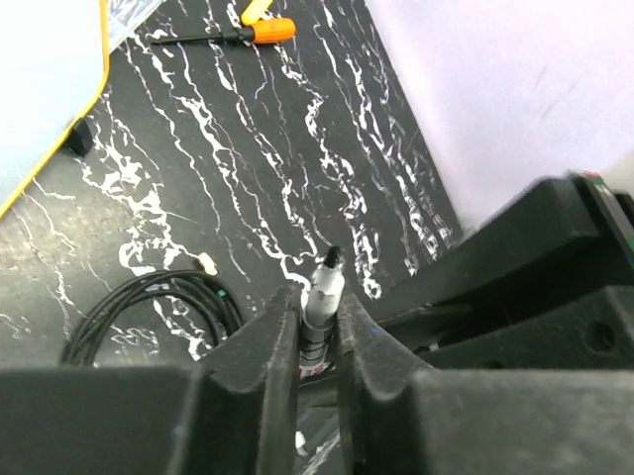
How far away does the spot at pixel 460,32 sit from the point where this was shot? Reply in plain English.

It's roughly 662 millimeters from the lens.

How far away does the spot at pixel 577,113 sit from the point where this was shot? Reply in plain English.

It's roughly 601 millimeters from the lens.

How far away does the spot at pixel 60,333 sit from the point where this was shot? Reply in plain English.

It's roughly 326 millimeters from the lens.

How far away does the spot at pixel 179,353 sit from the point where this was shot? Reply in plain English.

It's roughly 381 millimeters from the lens.

